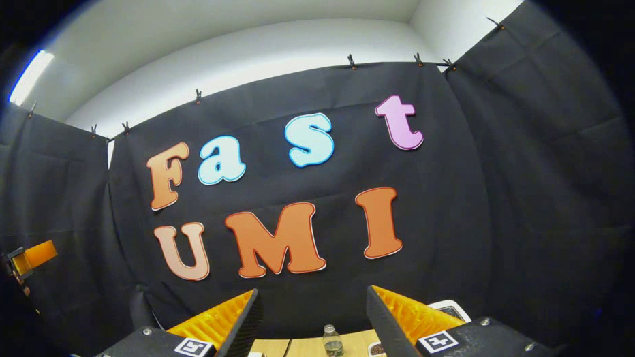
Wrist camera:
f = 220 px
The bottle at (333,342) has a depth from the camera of 46 centimeters.
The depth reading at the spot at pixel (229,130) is 85 centimeters.
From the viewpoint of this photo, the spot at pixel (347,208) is 77 centimeters away.
